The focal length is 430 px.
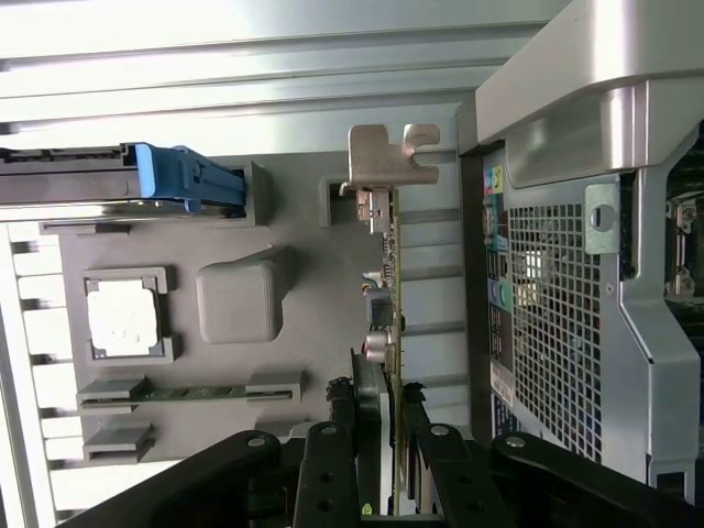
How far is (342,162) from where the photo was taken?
0.289m

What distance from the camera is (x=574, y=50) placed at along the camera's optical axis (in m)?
0.142

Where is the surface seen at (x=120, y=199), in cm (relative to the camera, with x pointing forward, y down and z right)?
(14.2, -2.3, -7.6)

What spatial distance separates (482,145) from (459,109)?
41 mm

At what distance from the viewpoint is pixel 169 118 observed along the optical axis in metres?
0.291

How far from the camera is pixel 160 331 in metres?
0.287

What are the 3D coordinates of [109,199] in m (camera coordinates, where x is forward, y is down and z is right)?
(0.142, -0.023, -0.080)

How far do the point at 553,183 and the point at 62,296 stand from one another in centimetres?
31.8

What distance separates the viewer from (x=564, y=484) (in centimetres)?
8.6

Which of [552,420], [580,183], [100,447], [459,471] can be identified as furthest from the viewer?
[100,447]

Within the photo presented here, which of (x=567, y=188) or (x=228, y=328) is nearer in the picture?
(x=228, y=328)

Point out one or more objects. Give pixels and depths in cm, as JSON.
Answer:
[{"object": "open pc case", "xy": [550, 331], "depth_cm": 20.6}]

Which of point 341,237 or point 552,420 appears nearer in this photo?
point 552,420

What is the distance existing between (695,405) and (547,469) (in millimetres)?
88

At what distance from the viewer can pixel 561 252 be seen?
0.623 feet

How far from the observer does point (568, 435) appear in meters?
0.195

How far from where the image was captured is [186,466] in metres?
0.088

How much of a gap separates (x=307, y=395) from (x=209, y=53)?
243 mm
